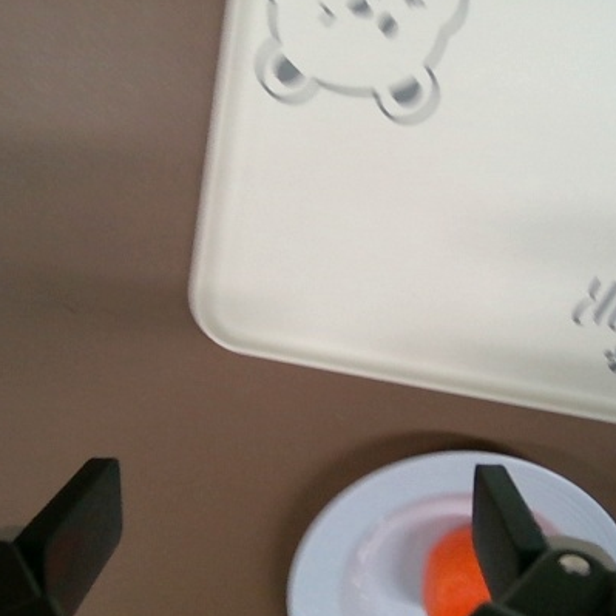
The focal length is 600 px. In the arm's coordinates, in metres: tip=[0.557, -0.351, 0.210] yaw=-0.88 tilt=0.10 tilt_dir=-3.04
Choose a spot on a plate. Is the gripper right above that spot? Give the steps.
Plate: at (346, 559)
Going straight down, the gripper lands at: (337, 312)
Gap right in the image ≈ 0.004 m
Gap up in the image ≈ -0.160 m
Image right, in the arm's axes = (cos(yaw), sin(yaw)) = (cos(-0.88), sin(-0.88)) = (0.637, -0.771)
Image up, in the arm's axes = (-sin(yaw), cos(yaw)) = (0.771, 0.637)
Move = gap right × image right + gap up × image up = 0.004 × (0.637, -0.771) + (-0.160) × (0.771, 0.637) = (-0.121, -0.105) m
Goal = tip + move = (0.557, -0.351) + (-0.121, -0.105) = (0.436, -0.456) m
Length of the move = √((-0.121)² + (-0.105)²) = 0.160 m
Lined up (within 0.02 m)? 0.160 ≥ 0.02, so no
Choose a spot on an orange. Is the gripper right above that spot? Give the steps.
Orange: at (453, 579)
Going straight down, the gripper lands at: (337, 312)
Gap right in the image ≈ 0.068 m
Gap up in the image ≈ -0.155 m
Image right, in the arm's axes = (cos(yaw), sin(yaw)) = (cos(-0.88), sin(-0.88)) = (0.637, -0.771)
Image up, in the arm's axes = (-sin(yaw), cos(yaw)) = (0.771, 0.637)
Move = gap right × image right + gap up × image up = 0.068 × (0.637, -0.771) + (-0.155) × (0.771, 0.637) = (-0.076, -0.151) m
Goal = tip + move = (0.557, -0.351) + (-0.076, -0.151) = (0.481, -0.502) m
Length of the move = √((-0.076)² + (-0.151)²) = 0.169 m
Lined up (within 0.02 m)? 0.169 ≥ 0.02, so no
